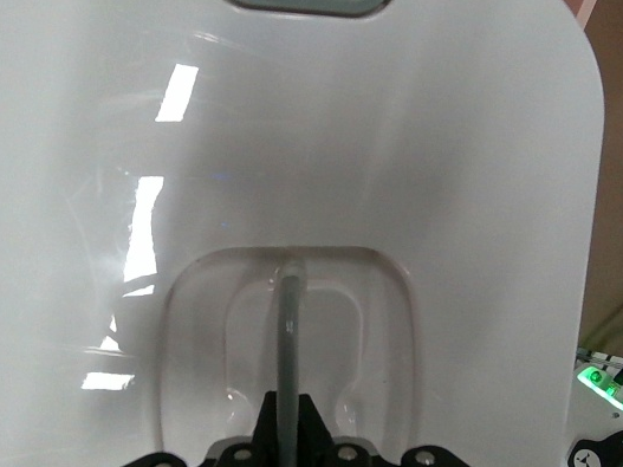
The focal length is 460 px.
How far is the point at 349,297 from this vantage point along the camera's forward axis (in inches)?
8.03

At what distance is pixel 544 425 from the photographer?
0.230 m

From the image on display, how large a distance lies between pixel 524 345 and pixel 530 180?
81 millimetres

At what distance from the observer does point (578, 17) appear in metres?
0.409

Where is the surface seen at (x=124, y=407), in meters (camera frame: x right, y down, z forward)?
(-0.075, 0.070, 0.184)

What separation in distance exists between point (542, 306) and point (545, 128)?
0.084m

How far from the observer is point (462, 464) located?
107mm

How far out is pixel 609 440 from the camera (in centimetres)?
55.6

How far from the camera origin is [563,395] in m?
0.228

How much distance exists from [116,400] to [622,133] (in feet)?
2.108

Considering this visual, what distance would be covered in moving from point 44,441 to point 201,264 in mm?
90

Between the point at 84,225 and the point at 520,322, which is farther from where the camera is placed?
the point at 520,322

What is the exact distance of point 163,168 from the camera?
0.559 ft

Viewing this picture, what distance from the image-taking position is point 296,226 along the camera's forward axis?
0.189 metres

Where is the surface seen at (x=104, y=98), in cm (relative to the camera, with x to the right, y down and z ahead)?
(-7.2, -4.7, 16.1)

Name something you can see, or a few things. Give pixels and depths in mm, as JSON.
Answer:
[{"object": "thin handle", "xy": [286, 323], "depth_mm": 162}]

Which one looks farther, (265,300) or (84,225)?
(265,300)

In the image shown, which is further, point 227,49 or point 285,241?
point 285,241
